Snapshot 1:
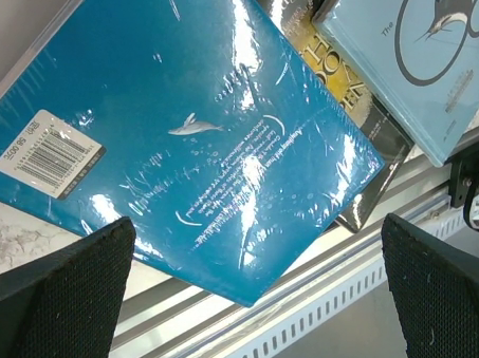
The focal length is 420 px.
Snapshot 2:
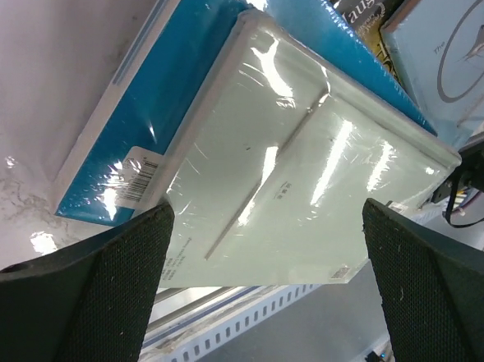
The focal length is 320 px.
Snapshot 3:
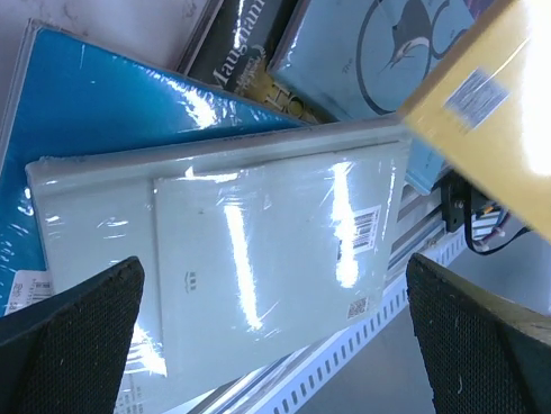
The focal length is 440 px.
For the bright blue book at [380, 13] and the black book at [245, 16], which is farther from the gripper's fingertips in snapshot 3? The bright blue book
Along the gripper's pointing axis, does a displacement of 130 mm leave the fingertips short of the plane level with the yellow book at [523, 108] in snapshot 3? No
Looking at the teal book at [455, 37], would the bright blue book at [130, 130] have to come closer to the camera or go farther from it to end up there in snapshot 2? Farther
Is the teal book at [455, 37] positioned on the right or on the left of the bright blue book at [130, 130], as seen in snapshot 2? Right
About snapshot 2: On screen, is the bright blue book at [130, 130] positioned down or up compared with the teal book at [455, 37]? Down
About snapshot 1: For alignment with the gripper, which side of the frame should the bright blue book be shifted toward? Right
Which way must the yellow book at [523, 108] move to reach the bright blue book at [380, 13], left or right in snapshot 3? Left
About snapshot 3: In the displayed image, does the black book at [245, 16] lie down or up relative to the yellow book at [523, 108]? Up
